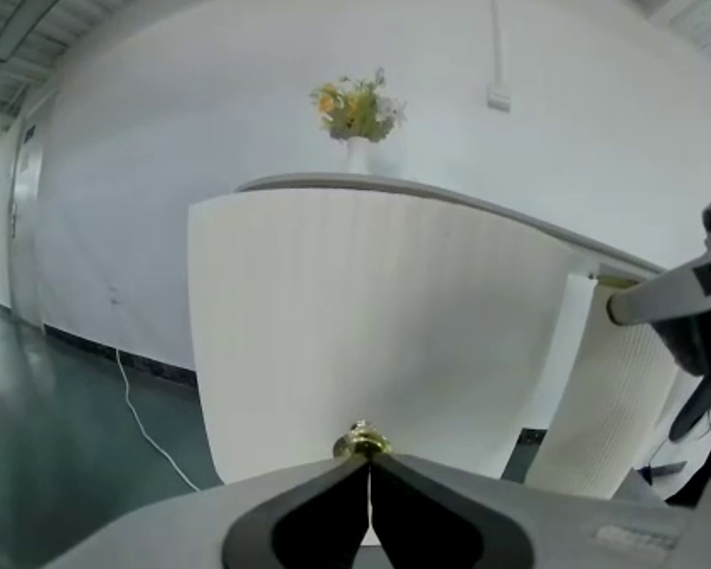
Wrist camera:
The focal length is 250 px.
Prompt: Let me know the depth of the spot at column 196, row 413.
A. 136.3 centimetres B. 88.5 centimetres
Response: B

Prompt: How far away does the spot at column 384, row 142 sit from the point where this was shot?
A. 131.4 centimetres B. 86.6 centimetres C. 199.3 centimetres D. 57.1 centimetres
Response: B

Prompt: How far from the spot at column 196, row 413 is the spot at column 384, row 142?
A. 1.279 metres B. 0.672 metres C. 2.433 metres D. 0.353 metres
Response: A

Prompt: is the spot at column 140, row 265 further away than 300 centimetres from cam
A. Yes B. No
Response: B

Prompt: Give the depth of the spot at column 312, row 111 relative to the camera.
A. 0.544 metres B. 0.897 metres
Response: B

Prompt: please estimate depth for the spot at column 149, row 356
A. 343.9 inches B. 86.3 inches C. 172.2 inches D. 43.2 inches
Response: D

